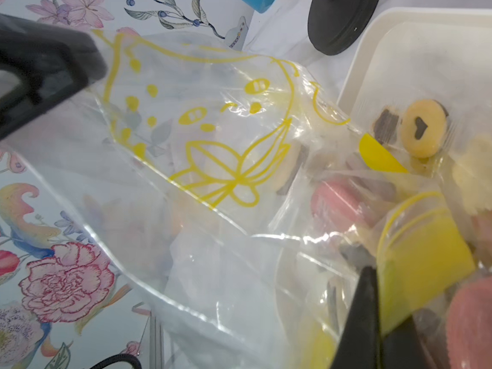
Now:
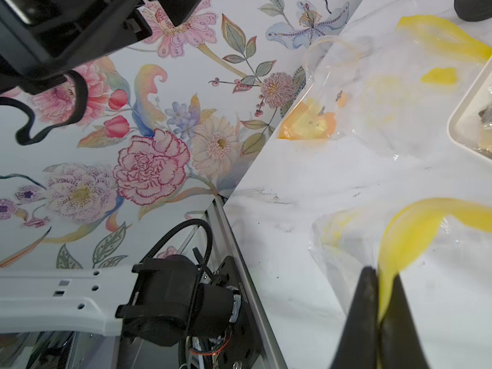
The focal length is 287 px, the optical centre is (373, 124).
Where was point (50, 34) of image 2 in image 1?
moved
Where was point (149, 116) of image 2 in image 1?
[38, 237]
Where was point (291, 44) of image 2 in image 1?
[185, 94]
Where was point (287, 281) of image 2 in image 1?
out of view
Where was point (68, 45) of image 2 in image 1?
moved
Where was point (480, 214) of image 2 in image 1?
out of view
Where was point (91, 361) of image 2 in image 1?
out of view
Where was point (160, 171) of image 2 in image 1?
[80, 283]
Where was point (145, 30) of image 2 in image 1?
moved
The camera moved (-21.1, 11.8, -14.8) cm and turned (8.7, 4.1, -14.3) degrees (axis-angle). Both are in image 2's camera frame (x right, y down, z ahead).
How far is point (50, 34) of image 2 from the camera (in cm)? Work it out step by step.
In image 1: it moved, so can't triangulate
Depth ≈ 11.3 cm
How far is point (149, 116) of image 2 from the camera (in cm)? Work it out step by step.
In image 1: (38, 237)
Lens distortion: small, but non-square pixels can throw off triangulation
Depth ≈ 59.3 cm
